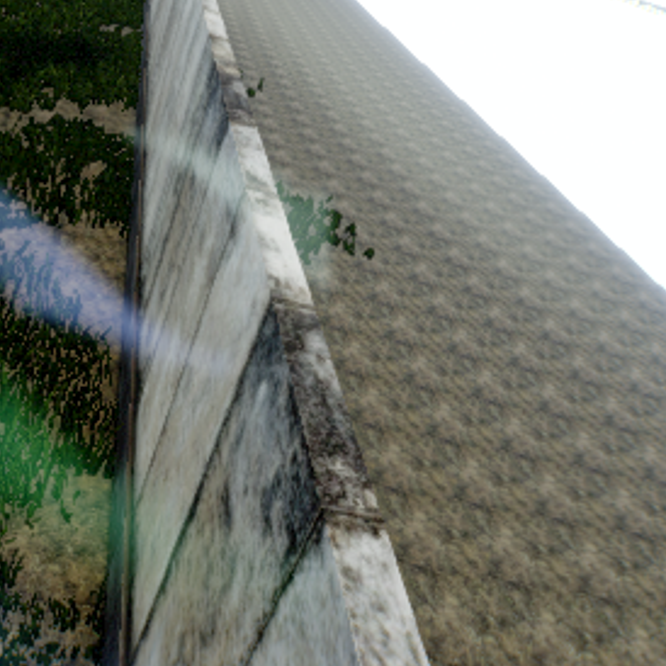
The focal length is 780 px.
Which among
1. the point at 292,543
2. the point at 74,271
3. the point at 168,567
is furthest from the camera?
the point at 74,271

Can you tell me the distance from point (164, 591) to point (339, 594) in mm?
2438

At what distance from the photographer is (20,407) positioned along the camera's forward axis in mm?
7311

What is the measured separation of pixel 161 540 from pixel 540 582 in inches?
201

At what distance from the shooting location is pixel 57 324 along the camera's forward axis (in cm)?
865

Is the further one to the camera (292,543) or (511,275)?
(511,275)

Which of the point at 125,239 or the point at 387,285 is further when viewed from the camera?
the point at 387,285

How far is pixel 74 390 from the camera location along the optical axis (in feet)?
26.4

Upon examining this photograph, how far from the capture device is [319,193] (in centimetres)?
1550

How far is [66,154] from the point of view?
12.4 metres

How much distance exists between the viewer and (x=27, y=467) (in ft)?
22.8

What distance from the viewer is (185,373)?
5.22 m

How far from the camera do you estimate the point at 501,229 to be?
56.8 ft

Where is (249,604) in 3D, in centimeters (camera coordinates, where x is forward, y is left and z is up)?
(318, 35, -104)

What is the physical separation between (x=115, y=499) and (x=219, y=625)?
12.0 feet

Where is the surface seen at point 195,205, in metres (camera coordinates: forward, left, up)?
(6.21, 1.13, 1.05)

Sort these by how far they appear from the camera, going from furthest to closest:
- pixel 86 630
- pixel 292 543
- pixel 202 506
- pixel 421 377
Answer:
pixel 421 377 → pixel 86 630 → pixel 202 506 → pixel 292 543

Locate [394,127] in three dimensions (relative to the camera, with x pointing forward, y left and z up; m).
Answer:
(21.34, -1.59, 5.63)

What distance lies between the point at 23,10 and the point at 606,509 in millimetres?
17161

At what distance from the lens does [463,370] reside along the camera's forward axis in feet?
38.6

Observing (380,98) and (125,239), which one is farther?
(380,98)

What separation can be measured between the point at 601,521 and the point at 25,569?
21.8 feet

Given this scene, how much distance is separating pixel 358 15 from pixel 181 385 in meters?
33.8
